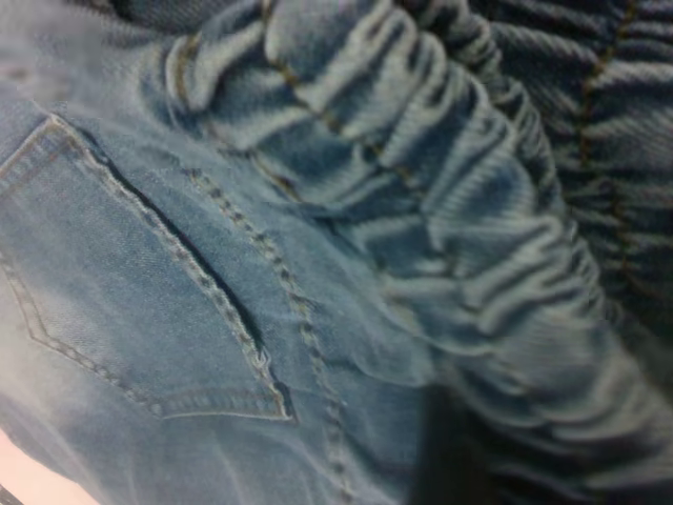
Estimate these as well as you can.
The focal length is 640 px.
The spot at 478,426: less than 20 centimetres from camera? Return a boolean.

true

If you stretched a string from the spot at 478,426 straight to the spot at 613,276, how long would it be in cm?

3.9 centimetres

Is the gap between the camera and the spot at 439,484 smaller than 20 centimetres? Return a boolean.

true

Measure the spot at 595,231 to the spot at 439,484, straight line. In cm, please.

6.0 centimetres

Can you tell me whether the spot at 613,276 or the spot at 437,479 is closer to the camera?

the spot at 437,479

